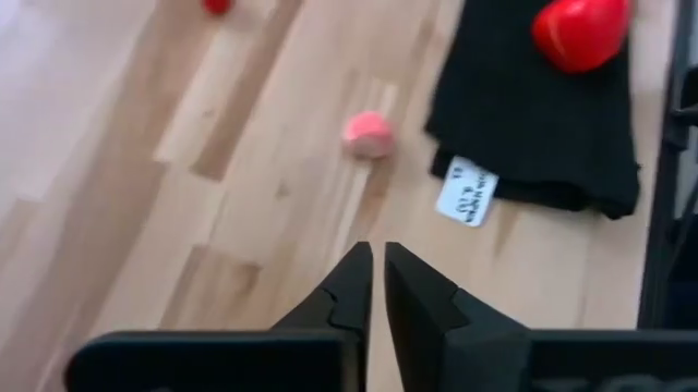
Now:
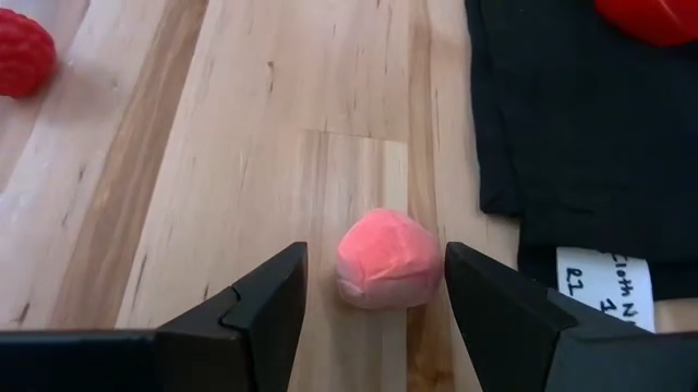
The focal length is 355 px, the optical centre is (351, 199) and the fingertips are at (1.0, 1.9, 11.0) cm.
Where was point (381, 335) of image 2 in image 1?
[357, 170]
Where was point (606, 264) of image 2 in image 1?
[477, 170]
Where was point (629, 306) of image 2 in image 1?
[479, 193]
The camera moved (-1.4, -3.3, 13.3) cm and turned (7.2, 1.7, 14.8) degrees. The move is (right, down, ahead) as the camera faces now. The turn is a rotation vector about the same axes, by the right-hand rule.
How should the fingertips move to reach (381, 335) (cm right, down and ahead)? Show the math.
Match in image 1: (357, 170)
Lens distortion: small
Without the rotation = (357, 170) rotated by (-7.2, -1.7, -14.8) degrees = (345, 215)
Parallax in y = 215 - 335 = -120 px
Pixels from centre = 215 - 199 = 16 px
Depth = (focal length * move down - pixels from centre * move ahead) / parallax = (355 * (-3.3) - 16 * 13.3) / (-120) = (-1171.5 - 212.8) / (-120) = -1384.3 / (-120) = 11.5 cm
Right of the camera = (x - centre x) * depth / focal length = (381 - 351) * 11.5 / 355 = 1.0 cm
Down from the camera = (y - centre y) * depth / focal length = (335 - 199) * 11.5 / 355 = 4.4 cm
From the fingertips = (right, down, depth) - fingertips = (1.0, 4.4, 11.5) - (1.0, 1.9, 11.0) = (0.0, 2.5, 0.5) cm
Would the fingertips close on that exact spot? no
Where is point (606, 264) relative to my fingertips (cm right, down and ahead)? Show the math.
Match in image 1: (477, 170)
Lens distortion: small
Without the rotation = (477, 170) rotated by (-7.2, -1.7, -14.8) degrees = (459, 185)
Parallax in x = 459 - 606 = -147 px
Pixels from centre = 459 - 351 = 108 px
Depth = (focal length * move right - pixels from centre * move ahead) / parallax = (355 * (-1.4) - 108 * 13.3) / (-147) = (-497 - 1436.4) / (-147) = -1933.4 / (-147) = 13.2 cm
Right of the camera ~ 9.7 cm
Down from the camera ~ 2.5 cm
From the fingertips = (right, down, depth) - fingertips = (9.7, 2.5, 13.2) - (1.0, 1.9, 11.0) = (8.7, 0.6, 2.2) cm
Would the fingertips close on that exact spot? no
